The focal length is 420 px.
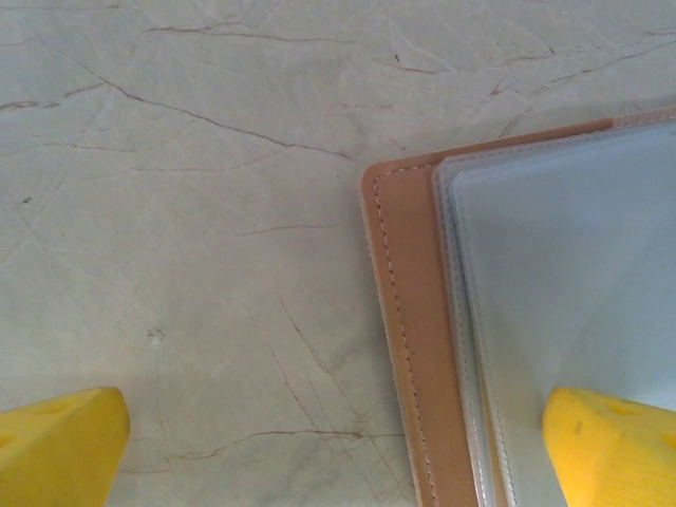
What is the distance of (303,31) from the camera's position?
0.317 feet

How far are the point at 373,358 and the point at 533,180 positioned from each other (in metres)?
0.06

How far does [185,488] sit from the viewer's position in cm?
10.1

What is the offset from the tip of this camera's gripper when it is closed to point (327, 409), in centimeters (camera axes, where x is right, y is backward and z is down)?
(-0.2, -0.8, 0.2)

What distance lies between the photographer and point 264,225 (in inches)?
3.87

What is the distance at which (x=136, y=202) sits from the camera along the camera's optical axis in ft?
0.32

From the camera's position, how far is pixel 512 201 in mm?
99

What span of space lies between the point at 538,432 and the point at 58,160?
0.13 metres

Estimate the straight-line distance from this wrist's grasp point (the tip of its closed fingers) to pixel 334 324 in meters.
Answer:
0.02

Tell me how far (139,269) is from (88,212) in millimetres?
18

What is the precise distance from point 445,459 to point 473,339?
1.19 inches

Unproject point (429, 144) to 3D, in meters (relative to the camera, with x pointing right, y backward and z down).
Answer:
(0.023, -0.098, -0.026)

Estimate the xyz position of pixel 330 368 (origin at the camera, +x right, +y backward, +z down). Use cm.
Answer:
(0.0, -10.0, 2.7)

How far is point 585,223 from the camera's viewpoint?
0.10 m

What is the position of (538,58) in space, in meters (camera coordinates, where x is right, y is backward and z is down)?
(0.049, -0.098, -0.047)

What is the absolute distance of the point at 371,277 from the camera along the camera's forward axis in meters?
0.10

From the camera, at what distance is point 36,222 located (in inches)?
3.82

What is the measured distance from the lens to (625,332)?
10.0 cm

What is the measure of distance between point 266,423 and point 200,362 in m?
0.02

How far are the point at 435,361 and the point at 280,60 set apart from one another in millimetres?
80

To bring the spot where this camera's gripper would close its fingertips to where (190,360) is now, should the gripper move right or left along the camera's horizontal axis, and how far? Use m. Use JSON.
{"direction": "left", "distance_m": 0.035}

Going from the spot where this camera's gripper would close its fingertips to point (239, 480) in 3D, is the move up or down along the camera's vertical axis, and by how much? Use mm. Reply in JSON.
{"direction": "down", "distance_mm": 20}
